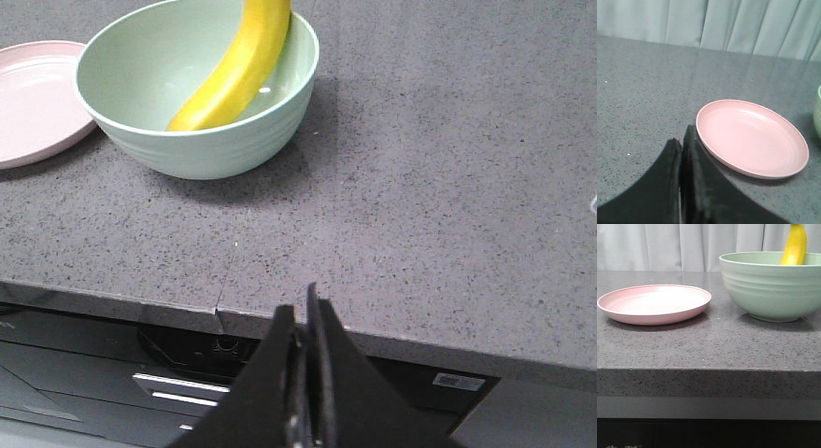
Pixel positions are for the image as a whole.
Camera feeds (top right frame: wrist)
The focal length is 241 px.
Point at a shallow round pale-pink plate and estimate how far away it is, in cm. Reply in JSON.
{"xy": [752, 137], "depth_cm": 45.4}
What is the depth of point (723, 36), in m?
0.796
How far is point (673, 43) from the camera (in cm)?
79.3
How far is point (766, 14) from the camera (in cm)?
77.1
